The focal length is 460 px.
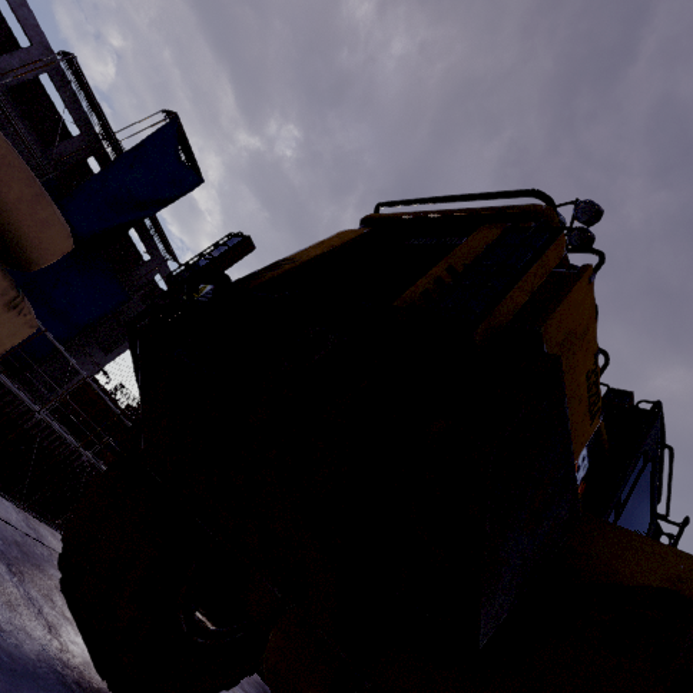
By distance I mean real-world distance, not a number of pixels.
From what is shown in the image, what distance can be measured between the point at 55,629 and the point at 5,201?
3036 millimetres

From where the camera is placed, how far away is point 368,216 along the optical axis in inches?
117

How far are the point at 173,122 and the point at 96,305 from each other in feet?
38.2

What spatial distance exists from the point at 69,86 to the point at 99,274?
933 centimetres

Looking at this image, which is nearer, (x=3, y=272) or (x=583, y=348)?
(x=3, y=272)

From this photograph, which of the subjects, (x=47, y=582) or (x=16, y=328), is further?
(x=47, y=582)

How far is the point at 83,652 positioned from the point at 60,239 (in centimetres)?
307

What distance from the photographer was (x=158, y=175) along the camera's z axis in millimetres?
28171

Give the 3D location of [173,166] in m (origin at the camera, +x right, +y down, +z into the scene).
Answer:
(-10.22, -10.54, 28.74)

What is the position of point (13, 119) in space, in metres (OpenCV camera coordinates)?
(-15.46, -10.41, 22.78)

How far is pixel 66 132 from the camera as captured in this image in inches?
1154

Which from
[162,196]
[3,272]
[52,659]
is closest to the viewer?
[3,272]

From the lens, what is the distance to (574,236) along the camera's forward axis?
10822mm

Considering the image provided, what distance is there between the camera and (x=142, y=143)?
26.9 meters

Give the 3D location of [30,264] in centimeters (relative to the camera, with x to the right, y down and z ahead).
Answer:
(-81, -20, 122)

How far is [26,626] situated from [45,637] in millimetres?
146

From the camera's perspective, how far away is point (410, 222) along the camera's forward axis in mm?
2757

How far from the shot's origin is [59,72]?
24734 millimetres

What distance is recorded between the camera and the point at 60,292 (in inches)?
1044

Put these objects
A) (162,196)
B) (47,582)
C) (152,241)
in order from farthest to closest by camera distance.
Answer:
(152,241) → (162,196) → (47,582)

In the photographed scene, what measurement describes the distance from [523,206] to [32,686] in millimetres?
3340

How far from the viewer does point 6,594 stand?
2762 millimetres
